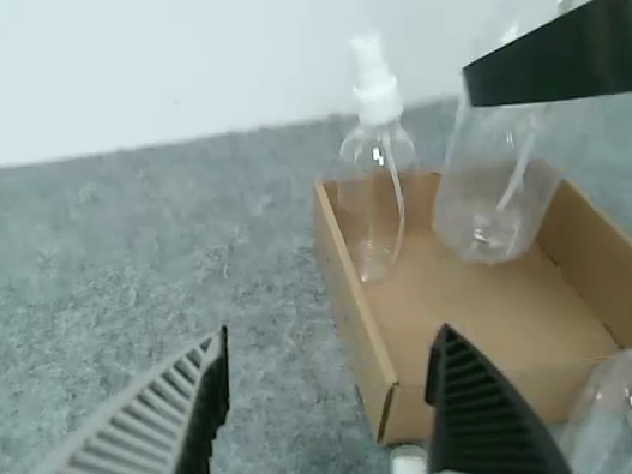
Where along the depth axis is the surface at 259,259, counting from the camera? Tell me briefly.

The camera is 0.414 m from the surface at 259,259.

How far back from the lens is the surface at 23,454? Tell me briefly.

It's 0.294 m away.

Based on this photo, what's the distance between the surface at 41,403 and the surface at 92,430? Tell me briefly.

They're about 0.272 m apart.

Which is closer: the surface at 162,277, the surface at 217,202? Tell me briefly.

Pretty sure it's the surface at 162,277.

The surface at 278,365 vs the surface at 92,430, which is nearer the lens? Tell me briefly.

The surface at 92,430.

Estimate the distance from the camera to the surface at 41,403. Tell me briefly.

Estimated at 0.318 m.

